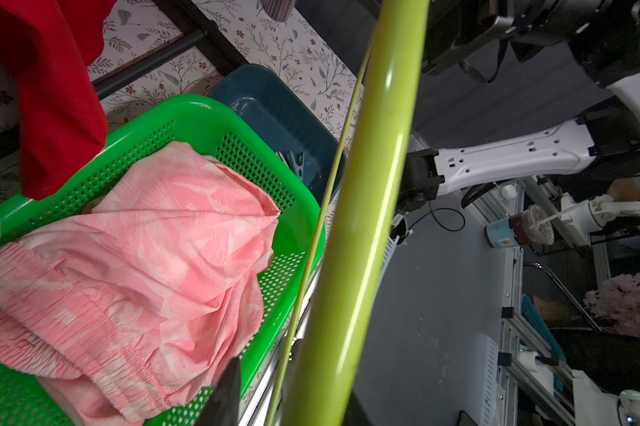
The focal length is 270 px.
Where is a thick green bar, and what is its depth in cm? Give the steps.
Pixel: (366, 212)
Opposite edges: (334, 215), (389, 228)
Apparent size = √((389 − 334)² + (228 − 215)²) = 57 px
Actual size ≈ 1.2 cm
Depth = focal length × actual size / apparent size = 270 × 1.2 / 57 = 5.7 cm
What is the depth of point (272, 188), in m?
0.39
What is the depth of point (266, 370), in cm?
37.8
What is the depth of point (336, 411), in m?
0.06
